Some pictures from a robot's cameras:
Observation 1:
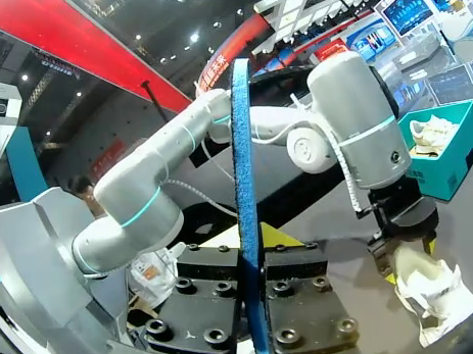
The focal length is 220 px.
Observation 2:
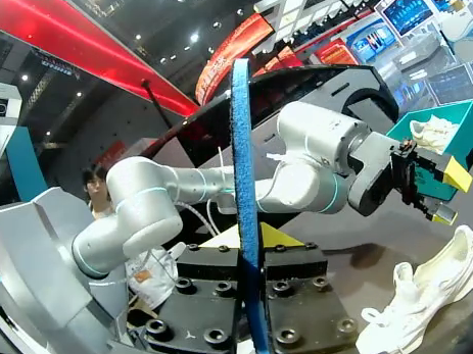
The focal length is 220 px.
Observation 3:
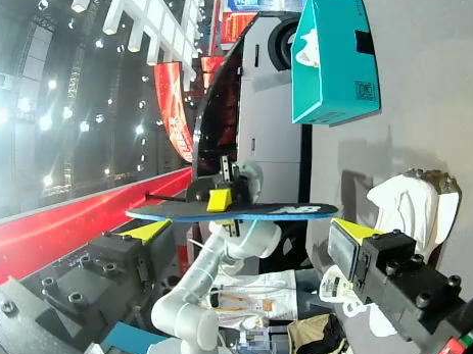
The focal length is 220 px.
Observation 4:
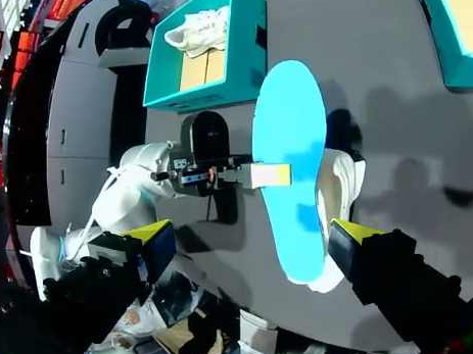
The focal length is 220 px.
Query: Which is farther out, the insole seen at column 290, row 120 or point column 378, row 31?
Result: point column 378, row 31
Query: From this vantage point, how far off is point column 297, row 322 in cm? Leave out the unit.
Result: 46.1
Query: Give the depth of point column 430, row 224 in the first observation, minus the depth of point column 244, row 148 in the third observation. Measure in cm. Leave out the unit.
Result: -253.2
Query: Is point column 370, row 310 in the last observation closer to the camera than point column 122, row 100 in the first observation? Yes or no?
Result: yes
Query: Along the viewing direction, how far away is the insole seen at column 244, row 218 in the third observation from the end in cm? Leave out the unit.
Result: 9.2
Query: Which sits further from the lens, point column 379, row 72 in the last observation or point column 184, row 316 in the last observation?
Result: point column 184, row 316 in the last observation
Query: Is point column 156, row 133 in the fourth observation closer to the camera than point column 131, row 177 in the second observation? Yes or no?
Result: no
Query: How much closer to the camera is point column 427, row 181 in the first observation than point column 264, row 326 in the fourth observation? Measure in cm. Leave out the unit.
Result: 39.3
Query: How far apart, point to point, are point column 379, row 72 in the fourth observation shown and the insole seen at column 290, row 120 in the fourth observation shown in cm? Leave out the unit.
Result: 26.1
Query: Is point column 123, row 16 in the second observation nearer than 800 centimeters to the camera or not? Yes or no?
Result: yes
